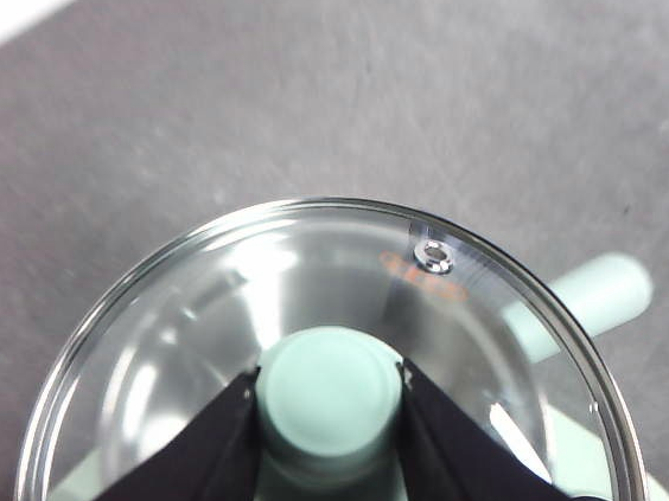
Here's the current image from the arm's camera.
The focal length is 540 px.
How far away does the spot at pixel 666,21 sit from the point where this was shot?
(A) 531 mm
(B) 352 mm
Answer: A
Checking: how far is the spot at pixel 666,201 from my camera right now?
(A) 250 mm
(B) 419 mm
Answer: B
More than 1000 mm between the camera and the spot at pixel 502,25?
(A) No
(B) Yes
Answer: A
